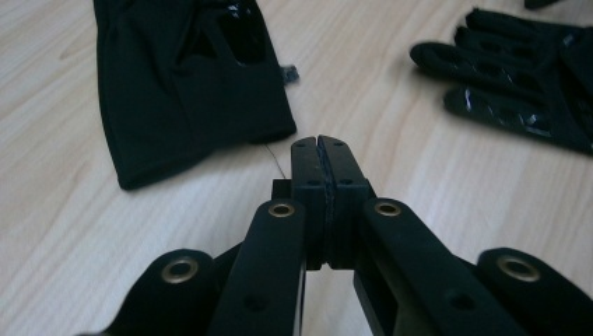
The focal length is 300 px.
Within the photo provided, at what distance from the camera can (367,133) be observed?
17.1 centimetres

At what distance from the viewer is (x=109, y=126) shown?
0.499ft

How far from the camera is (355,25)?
0.205 metres

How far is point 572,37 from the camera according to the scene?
0.620ft

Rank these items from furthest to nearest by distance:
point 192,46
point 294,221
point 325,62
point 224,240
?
point 325,62
point 192,46
point 224,240
point 294,221

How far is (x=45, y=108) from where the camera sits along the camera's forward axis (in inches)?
6.46

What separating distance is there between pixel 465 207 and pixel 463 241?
18 mm

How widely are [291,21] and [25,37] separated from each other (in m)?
0.162

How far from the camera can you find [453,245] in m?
0.149

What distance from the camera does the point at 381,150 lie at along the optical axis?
0.549ft

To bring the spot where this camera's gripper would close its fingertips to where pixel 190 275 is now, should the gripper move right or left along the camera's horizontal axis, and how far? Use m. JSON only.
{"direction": "left", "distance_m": 0.030}

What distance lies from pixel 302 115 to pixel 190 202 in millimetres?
76

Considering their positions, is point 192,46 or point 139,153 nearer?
point 139,153

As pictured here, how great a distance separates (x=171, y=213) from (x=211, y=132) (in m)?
0.044

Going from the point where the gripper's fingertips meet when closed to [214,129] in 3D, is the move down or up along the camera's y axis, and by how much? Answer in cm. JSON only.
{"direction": "up", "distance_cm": 2.1}

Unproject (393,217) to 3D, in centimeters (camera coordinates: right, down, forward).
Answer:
(2.3, 1.2, 7.4)

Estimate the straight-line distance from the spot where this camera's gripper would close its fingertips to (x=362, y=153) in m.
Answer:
0.061

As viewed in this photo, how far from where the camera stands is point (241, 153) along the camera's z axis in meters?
0.162

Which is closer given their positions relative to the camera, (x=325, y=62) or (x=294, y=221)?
(x=294, y=221)

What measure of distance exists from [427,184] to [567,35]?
5.45 inches

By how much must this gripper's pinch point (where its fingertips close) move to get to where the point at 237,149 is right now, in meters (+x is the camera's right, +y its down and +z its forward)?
(-0.042, -0.012, 0.051)

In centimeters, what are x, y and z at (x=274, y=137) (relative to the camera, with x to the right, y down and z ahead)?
(-1.2, -1.6, 16.5)

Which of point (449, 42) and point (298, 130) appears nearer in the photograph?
point (298, 130)

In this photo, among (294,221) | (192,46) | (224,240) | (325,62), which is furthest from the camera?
(325,62)

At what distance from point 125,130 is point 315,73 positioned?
0.362 ft

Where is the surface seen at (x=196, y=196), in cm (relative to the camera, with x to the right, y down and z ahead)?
(-5.0, 1.4, 15.1)

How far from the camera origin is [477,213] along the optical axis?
157 mm
